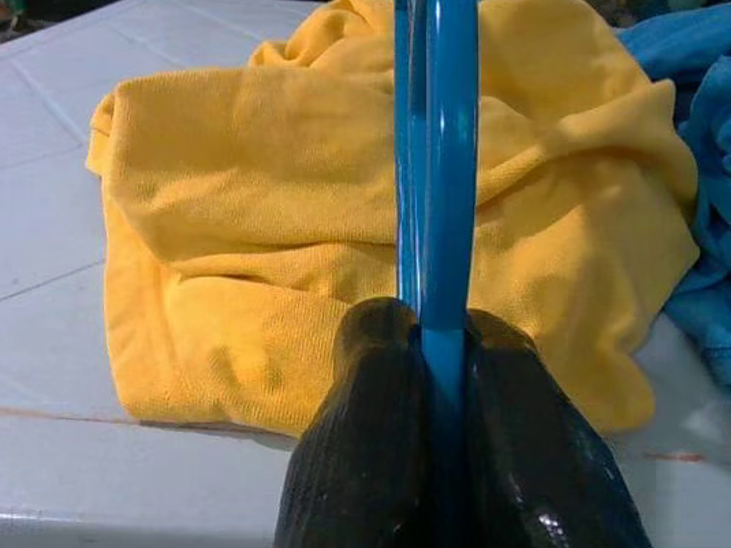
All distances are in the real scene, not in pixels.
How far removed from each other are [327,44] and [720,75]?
0.180 meters

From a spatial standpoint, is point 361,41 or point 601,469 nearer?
point 601,469

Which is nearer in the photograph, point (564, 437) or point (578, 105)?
point (564, 437)

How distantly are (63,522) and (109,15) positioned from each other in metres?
0.649

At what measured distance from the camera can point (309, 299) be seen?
16.7 centimetres

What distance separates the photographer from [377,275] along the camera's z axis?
185 millimetres

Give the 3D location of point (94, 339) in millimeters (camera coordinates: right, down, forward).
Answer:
(-92, 22, 194)

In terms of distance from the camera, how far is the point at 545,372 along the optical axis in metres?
0.072

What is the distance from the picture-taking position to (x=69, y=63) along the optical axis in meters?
0.475

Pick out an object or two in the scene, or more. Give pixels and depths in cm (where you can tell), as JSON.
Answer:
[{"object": "blue hanger", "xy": [435, 130]}, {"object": "yellow garment", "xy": [258, 227], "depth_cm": 18.8}]

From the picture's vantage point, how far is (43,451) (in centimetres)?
15.6

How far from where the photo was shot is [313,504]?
0.192 ft

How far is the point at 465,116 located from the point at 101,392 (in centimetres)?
14.8

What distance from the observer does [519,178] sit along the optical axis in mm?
186

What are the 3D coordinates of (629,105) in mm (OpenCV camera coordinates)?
(98, -63, 203)

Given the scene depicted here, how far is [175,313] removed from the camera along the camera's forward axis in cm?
17.8

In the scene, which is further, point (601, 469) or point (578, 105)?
point (578, 105)

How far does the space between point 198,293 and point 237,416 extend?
0.043m
